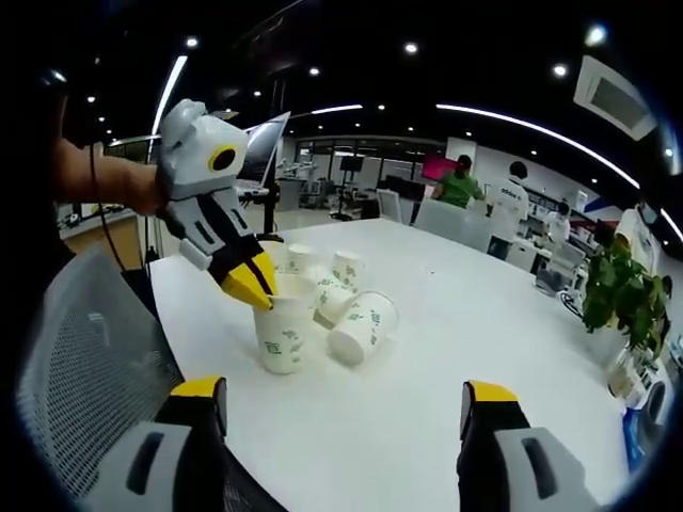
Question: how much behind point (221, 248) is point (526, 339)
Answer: 0.174 m

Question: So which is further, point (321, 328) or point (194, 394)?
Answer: point (321, 328)

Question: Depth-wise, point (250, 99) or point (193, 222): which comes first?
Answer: point (193, 222)

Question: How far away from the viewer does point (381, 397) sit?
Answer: 0.226 m

